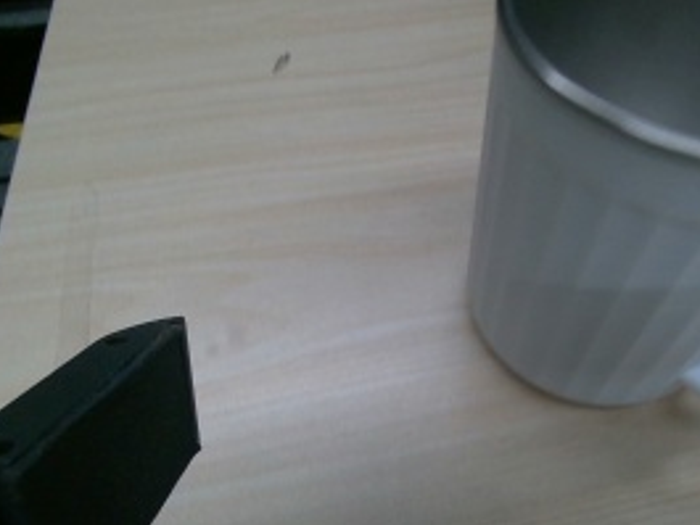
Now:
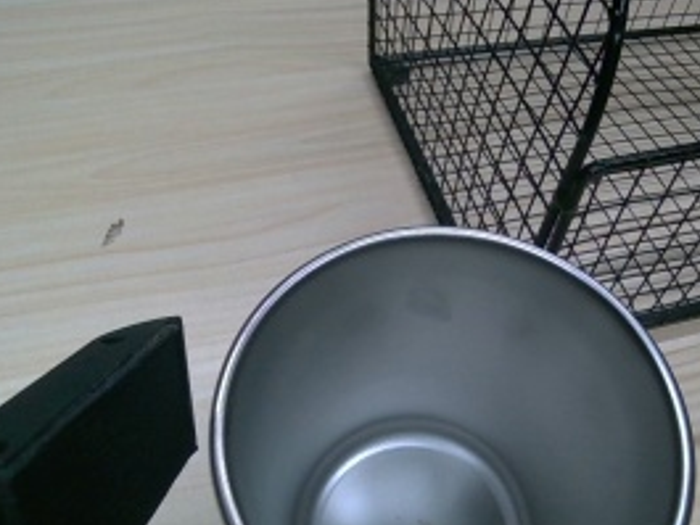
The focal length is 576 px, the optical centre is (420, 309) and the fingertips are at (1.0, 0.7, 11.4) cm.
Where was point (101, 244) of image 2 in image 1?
[272, 71]
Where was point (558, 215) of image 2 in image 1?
out of view
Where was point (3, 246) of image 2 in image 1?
[187, 72]
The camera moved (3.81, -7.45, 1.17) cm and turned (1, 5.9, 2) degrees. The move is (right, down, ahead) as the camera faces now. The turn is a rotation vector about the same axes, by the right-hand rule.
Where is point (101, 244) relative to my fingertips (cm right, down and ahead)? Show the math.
In image 1: (272, 71)
Lens distortion: small
With the camera's turn undone = (272, 71) rotated by (-1, -5.9, -2) degrees = (200, 81)
Shift in y = 81 − 244 = -163 px
Pixels from centre = 81 − 309 = -228 px
Depth = (focal length × move down − pixels from centre × move ahead) / shift = (576 × (-7.45) − (-228) × 1.17) / (-163) = (-4291.2 − (-266.76)) / (-163) = -4024.44 / (-163) = 24.7 cm
Right of the camera = (x − centre x) × depth / focal length = (101 − 420) × 24.7 / 576 = -13.7 cm
Down from the camera = (y − centre y) × depth / focal length = (244 − 309) × 24.7 / 576 = -2.8 cm
Offset = (right, down, depth) − fingertips = (-13.7, -2.8, 24.7) − (1.0, 0.7, 11.4) = (-14.7, -3.5, 13.3) cm
Would closing now pinch that exact spot? no
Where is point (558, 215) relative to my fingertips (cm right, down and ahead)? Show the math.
In image 1: out of view, so can't triangulate
Depth ≈ 15.8 cm
Right of the camera = (x − centre x) × depth / focal length = (558 − 420) × 15.8 / 576 = 3.8 cm
Down from the camera = (y − centre y) × depth / focal length = (215 − 309) × 15.8 / 576 = -2.6 cm
Offset = (right, down, depth) − fingertips = (3.8, -2.6, 15.8) − (1.0, 0.7, 11.4) = (2.8, -3.3, 4.4) cm
Would closing now pinch that exact spot? no
